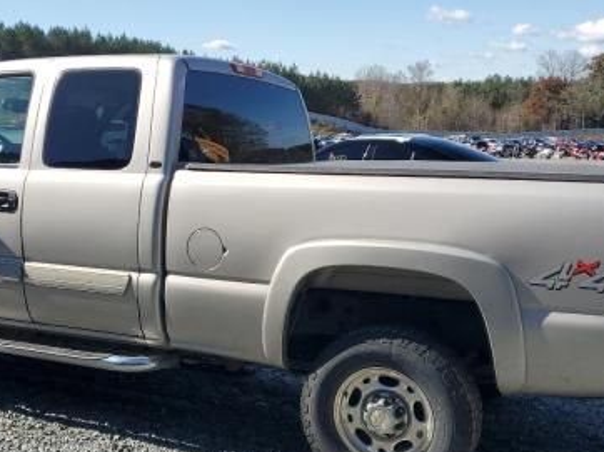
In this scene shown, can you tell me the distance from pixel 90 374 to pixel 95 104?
196 centimetres

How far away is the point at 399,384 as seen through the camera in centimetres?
370

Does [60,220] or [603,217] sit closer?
[603,217]

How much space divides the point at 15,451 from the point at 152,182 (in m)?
1.55

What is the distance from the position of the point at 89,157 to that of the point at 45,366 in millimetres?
1953

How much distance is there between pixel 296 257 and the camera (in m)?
3.71

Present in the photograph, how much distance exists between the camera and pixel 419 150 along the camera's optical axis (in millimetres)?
13058

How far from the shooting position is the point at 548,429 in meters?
4.75

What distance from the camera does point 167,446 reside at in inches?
165

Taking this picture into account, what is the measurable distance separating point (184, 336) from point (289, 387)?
148 centimetres

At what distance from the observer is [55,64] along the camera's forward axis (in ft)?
14.9

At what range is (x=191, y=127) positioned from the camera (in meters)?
4.29

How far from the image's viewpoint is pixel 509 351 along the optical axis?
3.48m

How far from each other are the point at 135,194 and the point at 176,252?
14.2 inches

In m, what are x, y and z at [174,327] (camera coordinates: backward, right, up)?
(-4.06, -0.65, -0.51)

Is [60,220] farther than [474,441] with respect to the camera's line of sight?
Yes

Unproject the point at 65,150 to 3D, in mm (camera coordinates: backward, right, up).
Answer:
(-4343, -1268, 403)

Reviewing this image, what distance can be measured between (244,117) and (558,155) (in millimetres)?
56052

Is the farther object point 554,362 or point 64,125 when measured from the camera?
point 64,125

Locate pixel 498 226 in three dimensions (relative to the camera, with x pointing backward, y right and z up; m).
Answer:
(-3.43, 0.81, 0.00)

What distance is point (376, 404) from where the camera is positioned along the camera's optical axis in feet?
12.2
